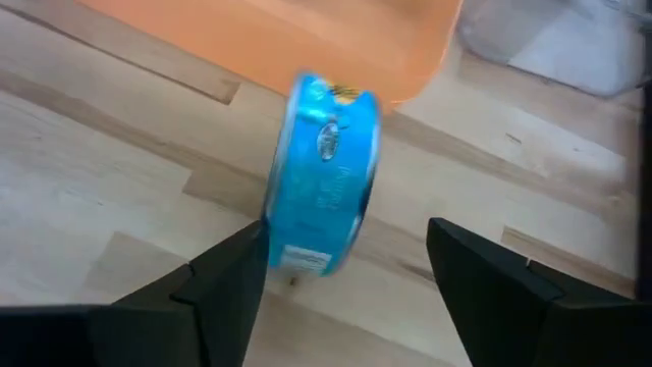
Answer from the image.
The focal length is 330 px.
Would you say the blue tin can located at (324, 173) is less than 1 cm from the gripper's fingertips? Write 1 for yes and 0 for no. 0
